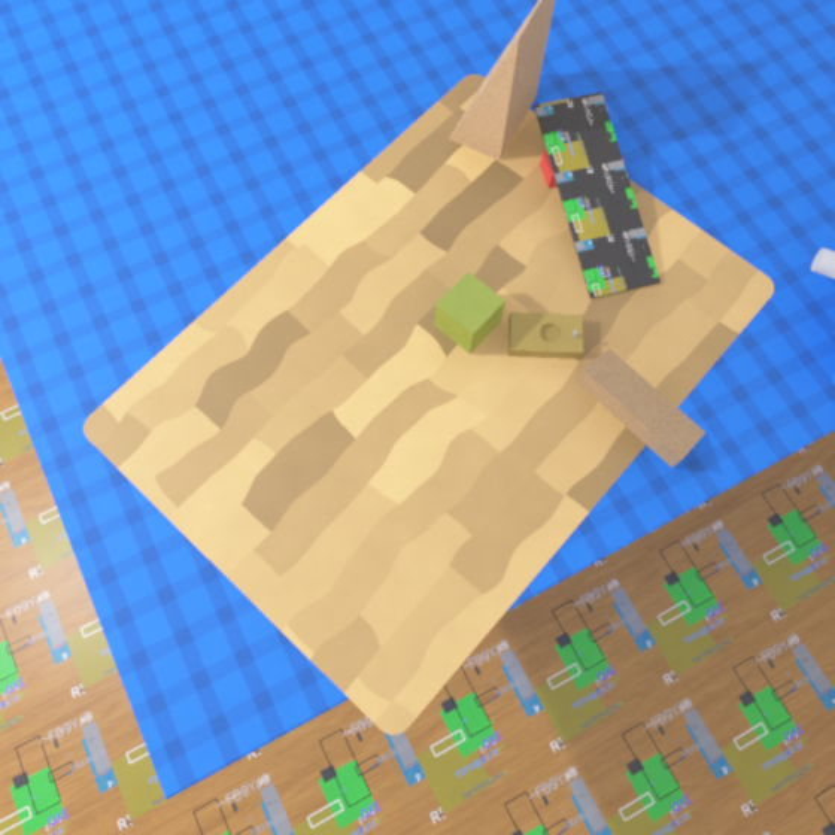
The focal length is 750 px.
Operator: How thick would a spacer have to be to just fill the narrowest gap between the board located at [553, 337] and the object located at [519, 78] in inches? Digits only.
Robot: 7.9
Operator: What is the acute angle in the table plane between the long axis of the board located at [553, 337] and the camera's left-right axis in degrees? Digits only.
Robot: 2
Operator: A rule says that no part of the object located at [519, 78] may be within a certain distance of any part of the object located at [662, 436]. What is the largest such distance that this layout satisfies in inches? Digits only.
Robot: 10.1
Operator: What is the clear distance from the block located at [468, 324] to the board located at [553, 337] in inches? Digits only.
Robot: 0.3
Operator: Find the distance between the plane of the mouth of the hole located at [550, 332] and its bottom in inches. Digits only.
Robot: 0.2
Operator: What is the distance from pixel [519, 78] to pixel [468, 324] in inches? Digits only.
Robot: 10.3
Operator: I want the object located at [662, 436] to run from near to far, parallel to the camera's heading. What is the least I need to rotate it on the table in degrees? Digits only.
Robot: 44
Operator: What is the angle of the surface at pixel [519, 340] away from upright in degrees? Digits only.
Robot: 90
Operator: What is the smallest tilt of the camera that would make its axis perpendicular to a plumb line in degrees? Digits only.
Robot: 71
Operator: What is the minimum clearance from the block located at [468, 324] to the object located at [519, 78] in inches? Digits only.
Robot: 6.9
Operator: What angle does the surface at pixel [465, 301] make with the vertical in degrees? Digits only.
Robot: 90
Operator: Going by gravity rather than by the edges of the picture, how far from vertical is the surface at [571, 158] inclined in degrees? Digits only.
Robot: 81
